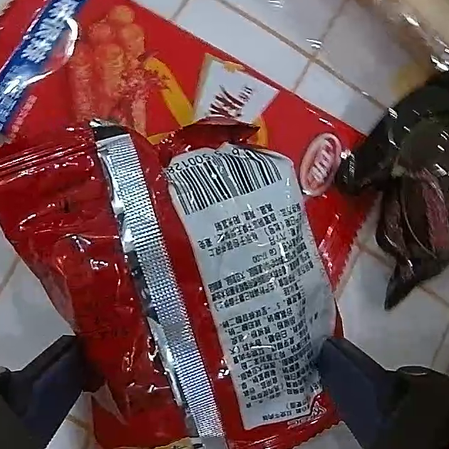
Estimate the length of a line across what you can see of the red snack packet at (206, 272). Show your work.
Actual span ≈ 6.1 cm
Edge pixels: (72, 325), (312, 232)
Span in the image = √((312 - 72)² + (325 - 232)²) = 257 px
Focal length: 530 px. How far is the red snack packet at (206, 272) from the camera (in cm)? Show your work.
Depth = focal length · actual span / span in the image = 530 · 6.1 / 257 = 12.6 cm
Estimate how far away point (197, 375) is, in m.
0.119
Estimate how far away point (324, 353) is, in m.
0.125
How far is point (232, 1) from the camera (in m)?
0.181
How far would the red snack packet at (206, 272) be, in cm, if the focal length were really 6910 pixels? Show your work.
Depth = focal length · actual span / span in the image = 6910 · 6.1 / 257 = 164.0 cm
